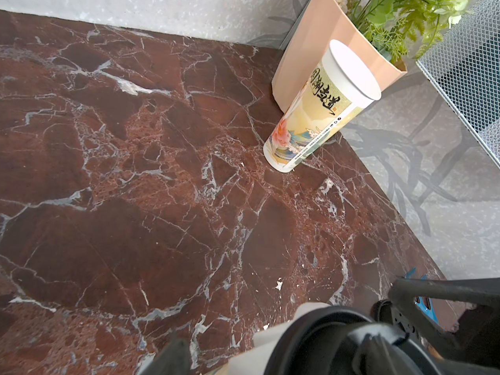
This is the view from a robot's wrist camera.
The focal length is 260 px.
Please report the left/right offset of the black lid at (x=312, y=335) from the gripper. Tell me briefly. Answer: Close to 1.4 centimeters right.
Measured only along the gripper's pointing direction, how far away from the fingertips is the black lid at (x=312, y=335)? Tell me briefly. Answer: 0.7 centimeters.
